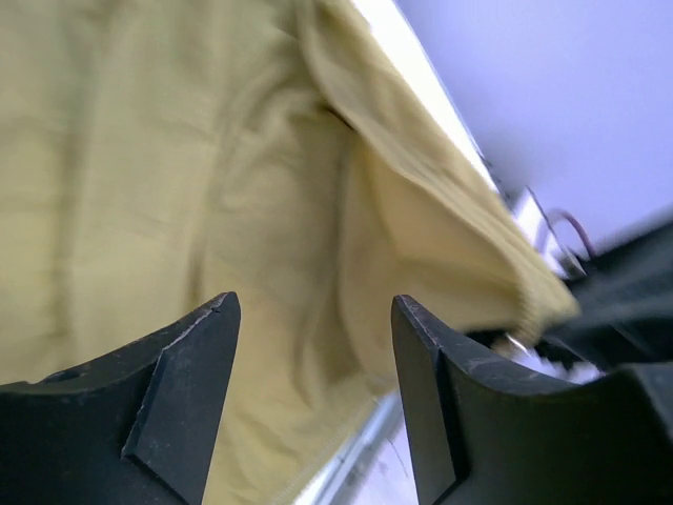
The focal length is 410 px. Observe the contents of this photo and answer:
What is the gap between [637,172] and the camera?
0.566 m

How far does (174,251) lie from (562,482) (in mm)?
249

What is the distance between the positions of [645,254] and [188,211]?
0.830 ft

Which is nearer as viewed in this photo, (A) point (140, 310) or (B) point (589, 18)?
(A) point (140, 310)

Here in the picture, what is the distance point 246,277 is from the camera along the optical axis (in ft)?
0.965

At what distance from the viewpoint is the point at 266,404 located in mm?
287

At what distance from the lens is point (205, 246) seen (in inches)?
10.81

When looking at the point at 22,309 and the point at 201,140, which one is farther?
the point at 201,140

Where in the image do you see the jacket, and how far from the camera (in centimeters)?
[158, 158], 26.2 centimeters

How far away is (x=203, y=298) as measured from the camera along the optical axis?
0.269m

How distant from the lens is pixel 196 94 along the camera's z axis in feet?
0.915

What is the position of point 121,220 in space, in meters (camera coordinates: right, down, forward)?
(-0.121, -0.021, 0.241)

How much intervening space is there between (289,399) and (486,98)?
520mm

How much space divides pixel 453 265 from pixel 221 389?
14.9cm

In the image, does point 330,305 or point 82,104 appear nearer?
point 82,104

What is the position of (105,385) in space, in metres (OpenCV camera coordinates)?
(-0.037, 0.021, 0.068)

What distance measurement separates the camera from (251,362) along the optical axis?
28.4 cm

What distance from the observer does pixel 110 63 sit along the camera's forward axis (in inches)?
9.84
